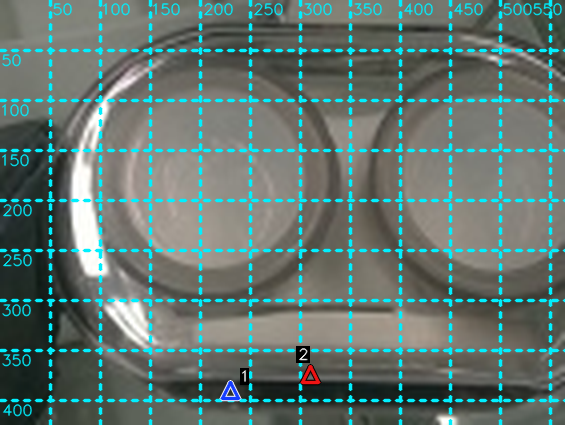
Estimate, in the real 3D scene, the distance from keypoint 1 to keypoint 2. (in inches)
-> 0.3 inches
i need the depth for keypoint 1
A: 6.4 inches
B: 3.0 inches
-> B: 3.0 inches
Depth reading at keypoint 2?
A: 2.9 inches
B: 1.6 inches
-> A: 2.9 inches
